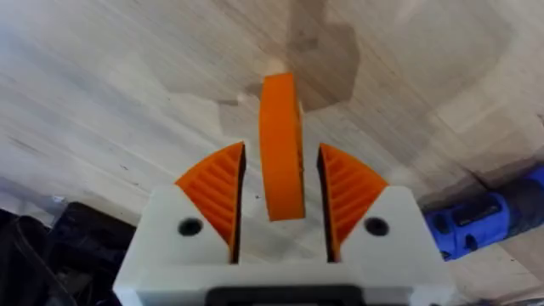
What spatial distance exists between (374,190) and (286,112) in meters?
0.065

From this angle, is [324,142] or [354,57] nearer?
[354,57]

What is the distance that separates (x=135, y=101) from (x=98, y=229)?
0.169 metres

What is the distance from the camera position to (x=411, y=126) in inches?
9.23

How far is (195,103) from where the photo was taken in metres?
0.227

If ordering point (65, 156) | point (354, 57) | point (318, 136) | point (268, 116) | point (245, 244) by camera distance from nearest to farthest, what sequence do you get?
point (268, 116)
point (354, 57)
point (318, 136)
point (65, 156)
point (245, 244)

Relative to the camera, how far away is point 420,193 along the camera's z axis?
28.3 cm

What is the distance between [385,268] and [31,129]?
0.278 meters

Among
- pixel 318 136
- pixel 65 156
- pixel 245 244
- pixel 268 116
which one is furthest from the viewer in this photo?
pixel 245 244

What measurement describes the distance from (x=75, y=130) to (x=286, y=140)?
0.604 feet

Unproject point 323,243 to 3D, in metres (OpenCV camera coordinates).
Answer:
(0.052, 0.104, 0.339)

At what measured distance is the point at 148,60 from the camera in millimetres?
207

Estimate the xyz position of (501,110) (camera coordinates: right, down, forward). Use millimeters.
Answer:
(162, -28, 223)

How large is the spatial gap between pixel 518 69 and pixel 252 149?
19.2 centimetres

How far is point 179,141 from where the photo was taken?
251 millimetres

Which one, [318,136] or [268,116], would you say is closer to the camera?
[268,116]

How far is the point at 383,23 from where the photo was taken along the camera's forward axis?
0.187 meters

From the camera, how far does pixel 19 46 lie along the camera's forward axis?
20.3cm

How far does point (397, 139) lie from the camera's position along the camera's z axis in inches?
9.58

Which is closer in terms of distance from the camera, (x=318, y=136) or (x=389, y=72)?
(x=389, y=72)

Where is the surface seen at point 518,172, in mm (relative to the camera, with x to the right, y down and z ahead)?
(204, 20, 262)

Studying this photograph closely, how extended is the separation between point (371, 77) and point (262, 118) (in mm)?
85

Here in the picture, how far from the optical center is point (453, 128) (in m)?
0.235
